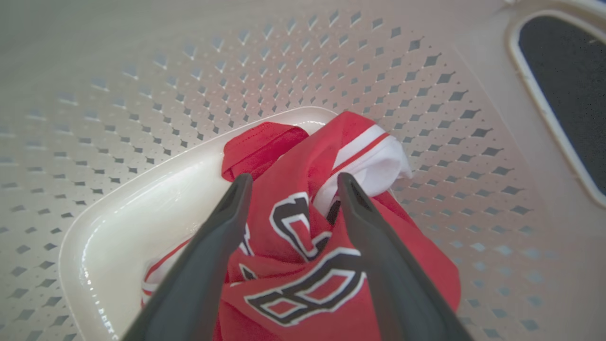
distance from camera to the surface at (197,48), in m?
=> around 0.100 meters
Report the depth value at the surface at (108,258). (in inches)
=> around 6.5 inches
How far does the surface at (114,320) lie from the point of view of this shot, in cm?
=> around 15.6 centimeters
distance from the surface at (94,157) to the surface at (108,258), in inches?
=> around 3.6 inches
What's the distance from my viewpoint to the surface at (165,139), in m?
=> around 0.148 meters
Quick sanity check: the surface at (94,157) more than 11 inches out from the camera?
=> no
